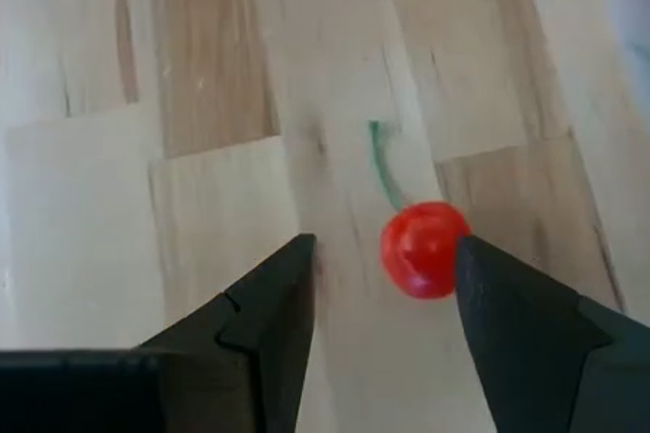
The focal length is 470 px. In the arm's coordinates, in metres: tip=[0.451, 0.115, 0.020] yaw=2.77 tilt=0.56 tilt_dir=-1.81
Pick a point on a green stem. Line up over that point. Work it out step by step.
Green stem: at (382, 166)
Going straight down, the gripper lands at: (394, 260)
Error right in the image: about -0.003 m
Error up in the image: about 0.029 m
Image right, in the arm's axes = (cos(yaw), sin(yaw)) = (cos(2.77), sin(2.77)) = (-0.932, 0.363)
Image up, in the arm's axes = (-sin(yaw), cos(yaw)) = (-0.363, -0.932)
Move = error right * image right + error up * image up = -0.003 * (-0.932, 0.363) + 0.029 * (-0.363, -0.932) = (-0.008, -0.028) m
Target = tip + move = (0.451, 0.115) + (-0.008, -0.028) = (0.443, 0.087) m
Distance to move = sqrt((-0.008)^2 + (-0.028)^2) = 0.029 m
Lined up to begin with (within 0.02 m)? 0.029 >= 0.02, so no
